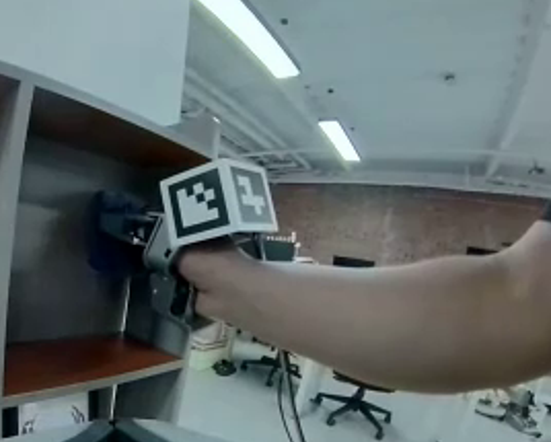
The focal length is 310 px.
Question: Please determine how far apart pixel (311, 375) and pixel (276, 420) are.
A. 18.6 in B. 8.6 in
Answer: A

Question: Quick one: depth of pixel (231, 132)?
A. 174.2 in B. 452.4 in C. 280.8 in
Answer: A

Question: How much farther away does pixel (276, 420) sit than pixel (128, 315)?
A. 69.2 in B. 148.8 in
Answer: A

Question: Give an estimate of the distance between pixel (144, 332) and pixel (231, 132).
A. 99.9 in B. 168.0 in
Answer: B

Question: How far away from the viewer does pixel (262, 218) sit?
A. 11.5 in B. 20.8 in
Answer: A

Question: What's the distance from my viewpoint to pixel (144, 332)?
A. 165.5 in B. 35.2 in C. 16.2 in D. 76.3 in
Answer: C

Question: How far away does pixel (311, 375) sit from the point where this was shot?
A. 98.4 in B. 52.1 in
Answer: A

